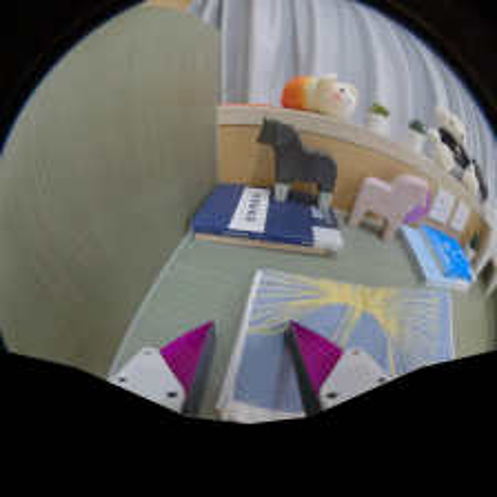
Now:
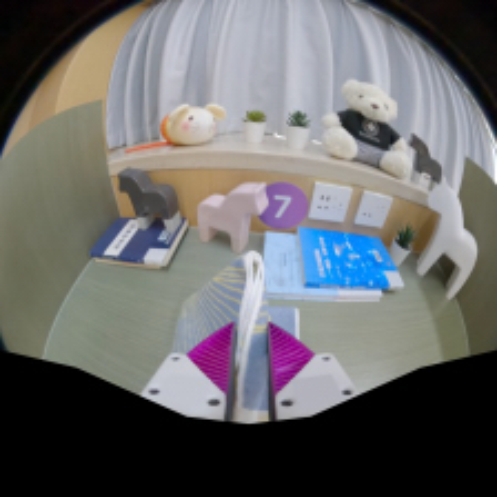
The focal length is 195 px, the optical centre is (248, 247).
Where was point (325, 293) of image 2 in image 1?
[451, 282]
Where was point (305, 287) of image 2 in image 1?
[444, 276]
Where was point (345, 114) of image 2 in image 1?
[441, 132]
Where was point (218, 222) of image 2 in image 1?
[380, 207]
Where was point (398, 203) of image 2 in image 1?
[471, 214]
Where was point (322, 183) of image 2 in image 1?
[442, 188]
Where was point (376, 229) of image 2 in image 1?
[457, 233]
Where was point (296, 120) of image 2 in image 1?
[417, 126]
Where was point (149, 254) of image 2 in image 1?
[317, 233]
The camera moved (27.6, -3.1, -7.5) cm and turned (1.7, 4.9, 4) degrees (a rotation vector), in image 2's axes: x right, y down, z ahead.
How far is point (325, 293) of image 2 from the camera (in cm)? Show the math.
Same point in image 1: (451, 282)
Lens distortion: too large to triangulate
Depth ≈ 31.9 cm
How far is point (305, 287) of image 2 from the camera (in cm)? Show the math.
Same point in image 1: (444, 276)
Lens distortion: too large to triangulate
Depth ≈ 33.1 cm
